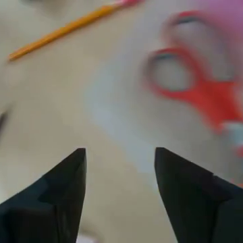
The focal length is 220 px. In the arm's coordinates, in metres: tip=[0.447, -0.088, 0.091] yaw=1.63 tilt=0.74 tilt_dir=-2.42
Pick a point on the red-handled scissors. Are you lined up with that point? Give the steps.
Red-handled scissors: at (206, 88)
Where the gripper would land if lowered vertically: (164, 160)
Offset right in the image ≈ 0.037 m
Offset up in the image ≈ 0.057 m
Image right, in the arm's axes = (cos(yaw), sin(yaw)) = (cos(1.63), sin(1.63)) = (-0.059, 0.998)
Image up, in the arm's axes = (-sin(yaw), cos(yaw)) = (-0.998, -0.059)
Move = offset right × image right + offset up × image up = 0.037 × (-0.059, 0.998) + 0.057 × (-0.998, -0.059) = (-0.059, 0.034) m
New position = tip + move = (0.447, -0.088) + (-0.059, 0.034) = (0.388, -0.054) m
Length of the move = √((-0.059)² + 0.034²) = 0.068 m
Lined up (within 0.02 m)? 0.068 ≥ 0.02, so no
